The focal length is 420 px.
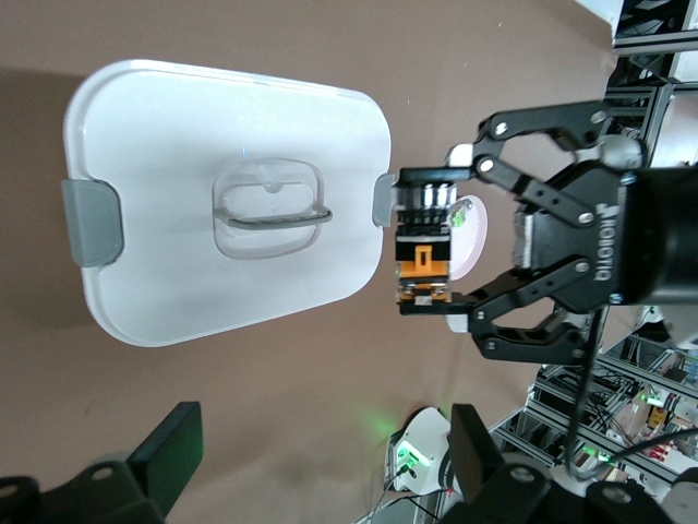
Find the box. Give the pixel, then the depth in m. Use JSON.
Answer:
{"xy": [164, 164], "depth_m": 0.335}

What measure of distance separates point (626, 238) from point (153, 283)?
1.119 feet

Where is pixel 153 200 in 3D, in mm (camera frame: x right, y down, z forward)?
(-160, -53, 337)

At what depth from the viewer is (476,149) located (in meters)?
0.220

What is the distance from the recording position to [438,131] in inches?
30.57

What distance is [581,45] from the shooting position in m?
1.039

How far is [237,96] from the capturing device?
361mm

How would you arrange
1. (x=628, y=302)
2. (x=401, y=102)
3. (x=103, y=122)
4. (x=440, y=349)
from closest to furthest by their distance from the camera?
(x=628, y=302) → (x=103, y=122) → (x=401, y=102) → (x=440, y=349)

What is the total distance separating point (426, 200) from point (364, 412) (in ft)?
2.354

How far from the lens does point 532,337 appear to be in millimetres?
264

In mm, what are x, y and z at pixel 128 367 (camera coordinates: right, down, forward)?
(-276, 124, 517)

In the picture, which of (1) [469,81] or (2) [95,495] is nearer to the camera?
(2) [95,495]

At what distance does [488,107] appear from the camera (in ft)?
2.805

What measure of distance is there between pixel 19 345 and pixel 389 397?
26.41 inches

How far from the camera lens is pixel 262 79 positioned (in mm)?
374

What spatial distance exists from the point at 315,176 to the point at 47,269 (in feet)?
0.965

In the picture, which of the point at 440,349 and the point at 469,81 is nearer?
the point at 469,81

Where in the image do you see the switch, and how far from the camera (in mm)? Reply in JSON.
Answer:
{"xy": [423, 249], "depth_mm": 238}

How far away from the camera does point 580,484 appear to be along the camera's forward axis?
0.982ft
